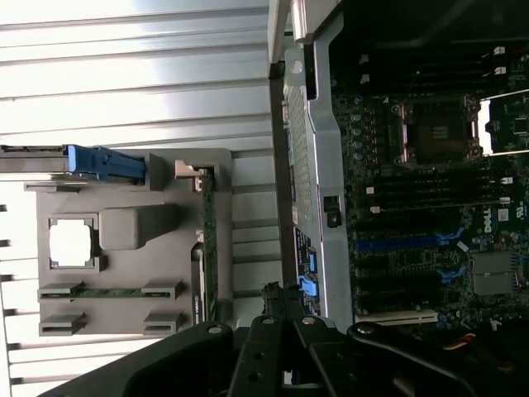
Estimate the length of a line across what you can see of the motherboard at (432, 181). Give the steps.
Actual size ≈ 29.9 cm
Endpoints: (429, 53), (437, 329)
Size in pixels = sqrt((437 - 429)^2 + (329 - 53)^2) = 276 px
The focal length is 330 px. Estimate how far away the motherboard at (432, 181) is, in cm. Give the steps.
Distance = focal length * actual size / size in pixels = 330 * 29.9 / 276 = 35.8 cm
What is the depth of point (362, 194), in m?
0.349
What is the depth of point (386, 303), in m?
0.354
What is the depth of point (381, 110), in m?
0.348
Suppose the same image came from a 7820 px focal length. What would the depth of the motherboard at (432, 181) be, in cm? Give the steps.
Distance = focal length * actual size / size in pixels = 7820 * 29.9 / 276 = 847.2 cm
